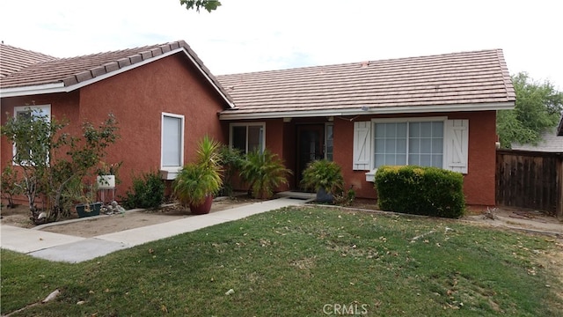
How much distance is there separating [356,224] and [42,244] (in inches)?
219

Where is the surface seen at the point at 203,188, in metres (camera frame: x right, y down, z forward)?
(-1.89, 0.74, 8.96)

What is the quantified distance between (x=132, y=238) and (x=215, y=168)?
3.84m

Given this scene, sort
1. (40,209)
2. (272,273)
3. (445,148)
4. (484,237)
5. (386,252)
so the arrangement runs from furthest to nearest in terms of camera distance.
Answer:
(445,148), (40,209), (484,237), (386,252), (272,273)

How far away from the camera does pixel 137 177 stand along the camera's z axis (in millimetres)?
10086

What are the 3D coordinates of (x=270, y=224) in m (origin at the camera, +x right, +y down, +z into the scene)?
(-0.22, 1.31, 7.34)

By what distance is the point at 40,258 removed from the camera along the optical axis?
16.6 feet

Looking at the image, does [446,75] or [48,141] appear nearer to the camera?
[48,141]

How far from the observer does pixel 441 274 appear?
15.4ft

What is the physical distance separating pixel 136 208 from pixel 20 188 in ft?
8.84

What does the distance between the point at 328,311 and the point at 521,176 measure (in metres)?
9.81

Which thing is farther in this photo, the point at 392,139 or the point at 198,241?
the point at 392,139

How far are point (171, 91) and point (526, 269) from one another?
9.75 m

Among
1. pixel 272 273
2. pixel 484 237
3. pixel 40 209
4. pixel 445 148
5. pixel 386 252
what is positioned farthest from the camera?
pixel 445 148

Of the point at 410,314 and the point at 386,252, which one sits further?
the point at 386,252

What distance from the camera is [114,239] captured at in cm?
624

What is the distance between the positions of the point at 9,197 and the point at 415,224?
1017cm

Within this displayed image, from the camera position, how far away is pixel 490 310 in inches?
152

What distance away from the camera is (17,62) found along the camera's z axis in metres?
11.9

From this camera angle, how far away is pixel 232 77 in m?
17.2

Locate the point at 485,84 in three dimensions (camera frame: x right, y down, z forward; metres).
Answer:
(5.62, -2.03, 10.17)

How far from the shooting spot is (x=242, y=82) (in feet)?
52.9

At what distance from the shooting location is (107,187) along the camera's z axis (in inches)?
343
